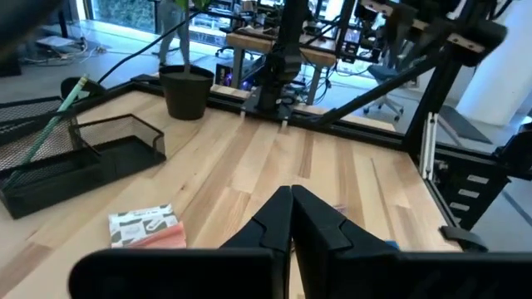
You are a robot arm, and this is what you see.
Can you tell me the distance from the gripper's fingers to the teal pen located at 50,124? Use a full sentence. The distance from the fingertips to the teal pen located at 50,124 is 15.1 in.
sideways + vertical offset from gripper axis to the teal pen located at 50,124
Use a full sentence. Aligning the claw with the teal pen located at 50,124 in the tool frame takes 11.7 in left and 1.2 in down.
